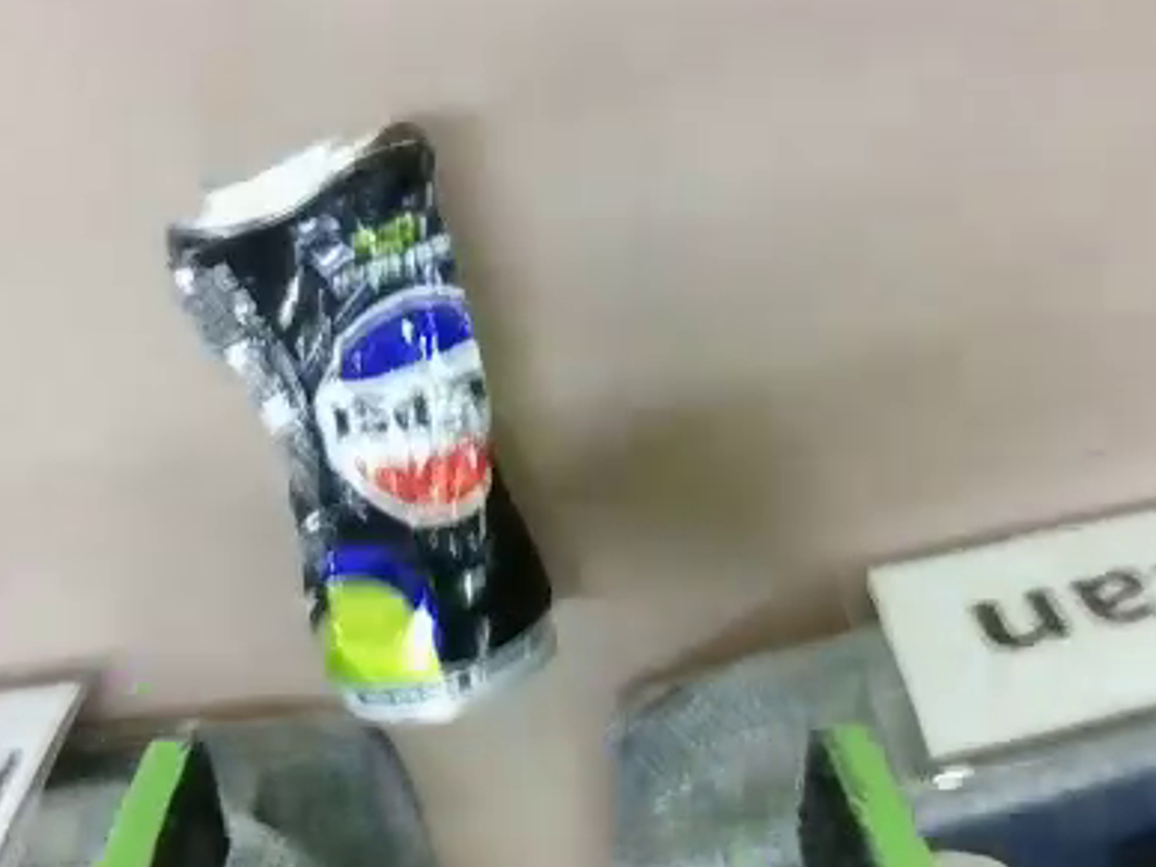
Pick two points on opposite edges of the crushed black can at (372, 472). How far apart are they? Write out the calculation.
Real size ≈ 12.6 cm
Opposite edges: (288, 158), (439, 719)
Apparent size = √((439 - 288)² + (719 - 158)²) = 581 px
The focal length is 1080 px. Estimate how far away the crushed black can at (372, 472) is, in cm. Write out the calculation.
Depth = focal length · real size / apparent size = 1080 · 12.6 / 581 = 23.4 cm
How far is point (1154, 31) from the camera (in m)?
0.217
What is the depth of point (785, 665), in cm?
24.7
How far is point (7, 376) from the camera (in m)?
0.289
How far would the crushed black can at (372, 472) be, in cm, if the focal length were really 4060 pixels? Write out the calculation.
Depth = focal length · real size / apparent size = 4060 · 12.6 / 581 = 88.0 cm
